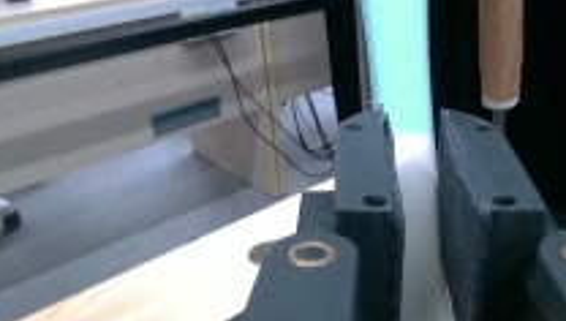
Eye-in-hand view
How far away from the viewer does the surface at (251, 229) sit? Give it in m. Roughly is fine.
It's about 0.7 m away.
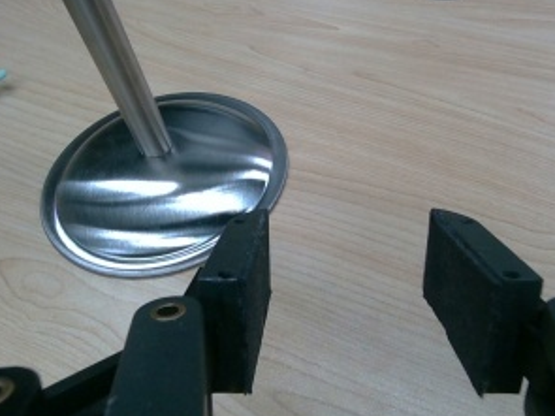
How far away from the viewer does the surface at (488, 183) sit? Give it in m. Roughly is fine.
It's about 0.2 m away.
